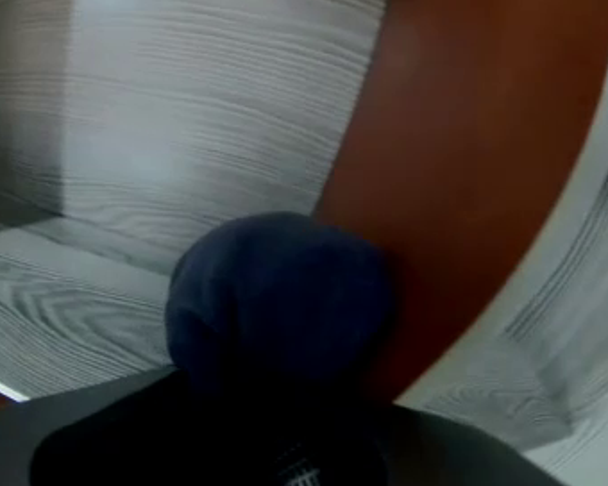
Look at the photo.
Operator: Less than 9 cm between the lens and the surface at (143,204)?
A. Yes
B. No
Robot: B
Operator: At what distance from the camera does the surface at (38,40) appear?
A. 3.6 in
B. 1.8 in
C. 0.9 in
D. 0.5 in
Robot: A
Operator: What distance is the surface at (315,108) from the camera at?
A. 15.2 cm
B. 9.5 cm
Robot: A
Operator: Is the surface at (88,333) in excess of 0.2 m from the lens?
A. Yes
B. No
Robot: B
